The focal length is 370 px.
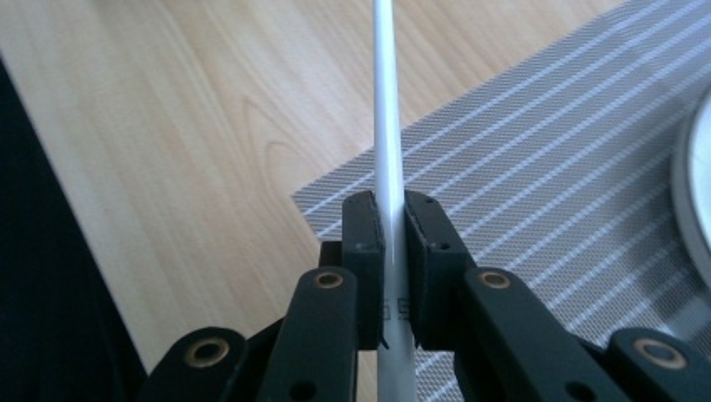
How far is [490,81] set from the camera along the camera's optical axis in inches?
8.25

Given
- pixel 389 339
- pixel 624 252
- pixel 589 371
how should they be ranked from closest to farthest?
pixel 589 371
pixel 389 339
pixel 624 252

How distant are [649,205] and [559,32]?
11.4 cm

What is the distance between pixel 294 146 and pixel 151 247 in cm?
8.4

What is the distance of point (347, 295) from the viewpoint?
67 mm

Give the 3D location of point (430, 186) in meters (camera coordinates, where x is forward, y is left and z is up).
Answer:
(0.189, -0.039, 0.007)

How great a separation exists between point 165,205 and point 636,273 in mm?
237

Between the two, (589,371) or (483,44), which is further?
(483,44)

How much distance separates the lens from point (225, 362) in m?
0.05

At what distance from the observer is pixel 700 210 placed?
0.519 feet

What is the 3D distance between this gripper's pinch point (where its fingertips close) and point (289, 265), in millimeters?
77

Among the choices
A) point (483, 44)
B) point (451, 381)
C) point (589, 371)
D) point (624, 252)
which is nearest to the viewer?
point (589, 371)

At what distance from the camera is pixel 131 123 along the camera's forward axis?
0.19 m

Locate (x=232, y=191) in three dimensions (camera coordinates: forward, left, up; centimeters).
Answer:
(18.2, 6.1, 0.4)

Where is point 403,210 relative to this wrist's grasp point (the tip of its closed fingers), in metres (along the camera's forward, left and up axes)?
(-0.013, -0.004, 0.004)

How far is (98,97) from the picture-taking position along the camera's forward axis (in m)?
0.19

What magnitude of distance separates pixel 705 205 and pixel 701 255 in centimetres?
4.2

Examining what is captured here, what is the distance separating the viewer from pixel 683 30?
22.8 cm

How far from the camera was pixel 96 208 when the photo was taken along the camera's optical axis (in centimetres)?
17.6

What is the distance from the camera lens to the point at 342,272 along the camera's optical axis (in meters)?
0.07

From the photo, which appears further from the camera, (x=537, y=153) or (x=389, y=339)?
(x=537, y=153)

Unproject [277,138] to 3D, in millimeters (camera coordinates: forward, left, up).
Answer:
(192, 41, 33)

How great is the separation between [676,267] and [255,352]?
21.9cm

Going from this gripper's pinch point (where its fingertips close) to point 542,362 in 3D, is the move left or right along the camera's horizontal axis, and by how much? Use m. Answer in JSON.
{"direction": "right", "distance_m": 0.017}

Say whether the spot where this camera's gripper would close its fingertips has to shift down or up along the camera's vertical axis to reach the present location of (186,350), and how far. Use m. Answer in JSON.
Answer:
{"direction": "down", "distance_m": 0.016}

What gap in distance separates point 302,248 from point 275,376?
128mm

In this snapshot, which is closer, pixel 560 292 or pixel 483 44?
pixel 560 292
